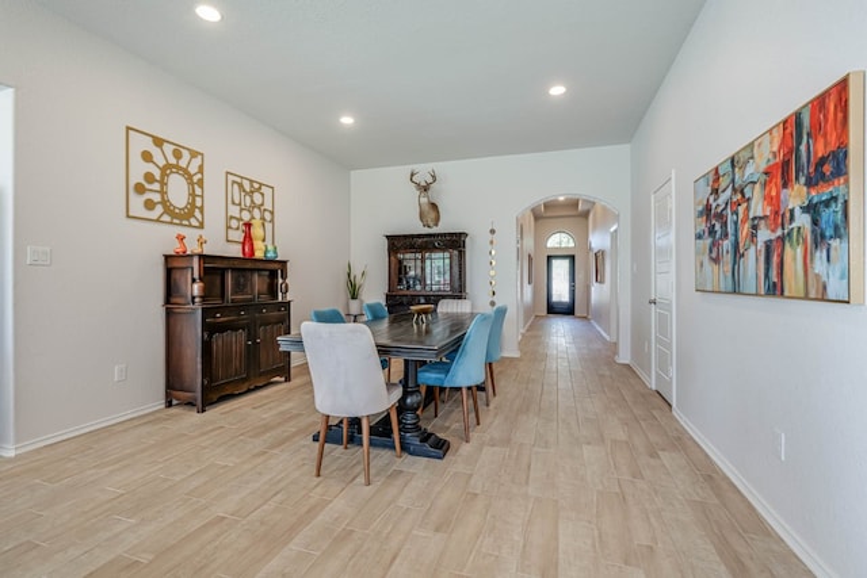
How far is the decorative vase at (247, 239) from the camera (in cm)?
411.7
